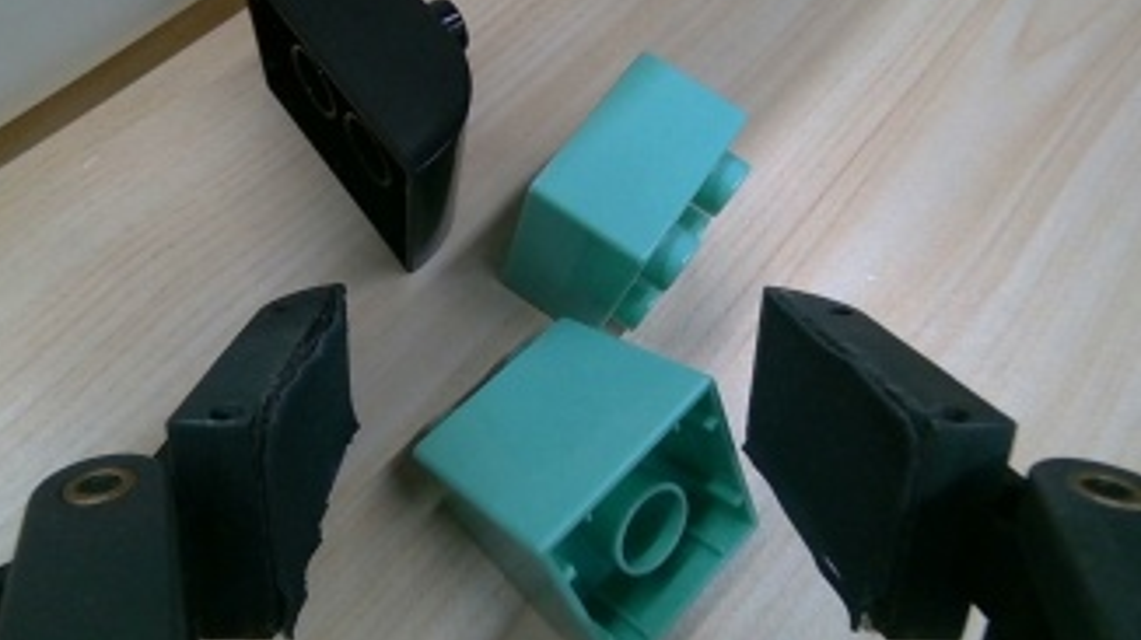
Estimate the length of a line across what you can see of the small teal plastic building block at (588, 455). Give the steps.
Physical size ≈ 4.1 cm
Edge pixels: (509, 365), (701, 583)
Apparent size = sqrt((701 - 509)^2 + (583 - 365)^2) = 290 px
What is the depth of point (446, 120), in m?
0.107
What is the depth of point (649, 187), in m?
0.106
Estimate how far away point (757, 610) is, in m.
0.116
